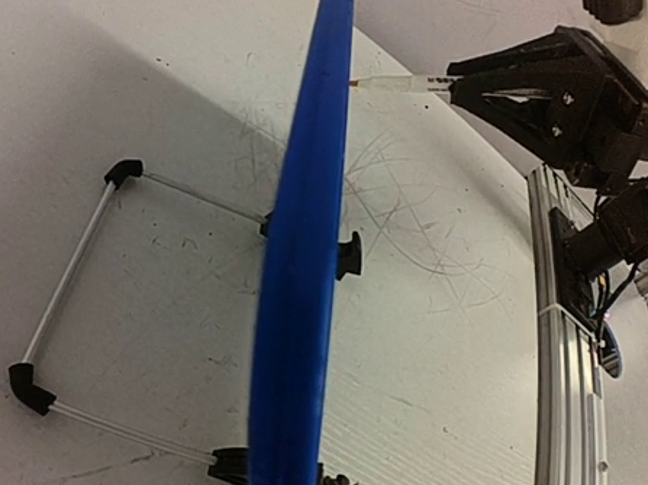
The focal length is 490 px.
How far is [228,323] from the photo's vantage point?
0.892 feet

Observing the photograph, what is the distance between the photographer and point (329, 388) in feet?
0.95

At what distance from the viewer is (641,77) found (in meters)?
0.23

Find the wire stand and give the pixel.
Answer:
(22, 382)

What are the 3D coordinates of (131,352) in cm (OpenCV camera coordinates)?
(-9.5, 5.5, 22.8)

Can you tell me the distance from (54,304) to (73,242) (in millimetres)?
39

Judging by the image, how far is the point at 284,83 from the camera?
44.9cm

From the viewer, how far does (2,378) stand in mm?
182

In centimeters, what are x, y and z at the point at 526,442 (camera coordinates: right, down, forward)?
(17.3, 16.7, 37.1)

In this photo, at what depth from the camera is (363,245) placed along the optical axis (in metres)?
0.38

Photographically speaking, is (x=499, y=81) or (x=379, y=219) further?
(x=379, y=219)

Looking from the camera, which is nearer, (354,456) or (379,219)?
(354,456)

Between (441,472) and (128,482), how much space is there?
0.20m

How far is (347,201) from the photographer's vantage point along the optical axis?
0.40 metres

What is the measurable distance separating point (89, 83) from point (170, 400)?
8.80 inches

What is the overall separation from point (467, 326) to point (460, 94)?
0.708 feet

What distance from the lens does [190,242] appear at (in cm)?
28.7
